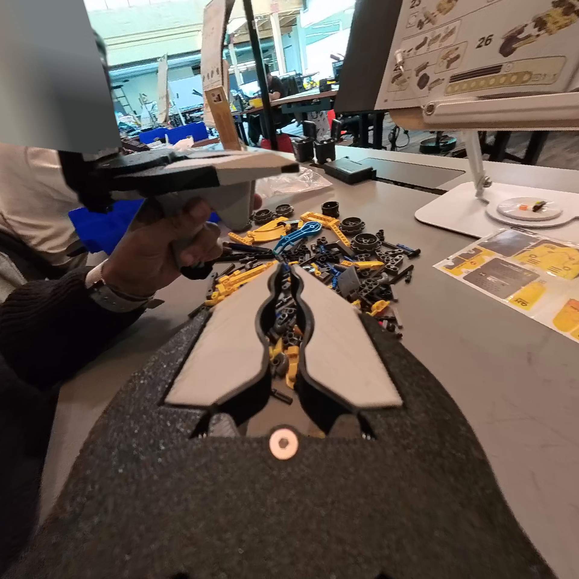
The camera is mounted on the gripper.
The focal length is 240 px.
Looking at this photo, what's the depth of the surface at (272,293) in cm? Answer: About 11 centimetres.
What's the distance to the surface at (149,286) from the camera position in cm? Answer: About 26 centimetres.
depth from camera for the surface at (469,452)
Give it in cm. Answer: About 5 centimetres.
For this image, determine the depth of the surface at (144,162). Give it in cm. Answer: About 18 centimetres.
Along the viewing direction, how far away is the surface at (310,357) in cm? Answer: About 8 centimetres.
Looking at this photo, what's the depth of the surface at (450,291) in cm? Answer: About 25 centimetres.
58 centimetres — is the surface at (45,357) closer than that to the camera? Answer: Yep.
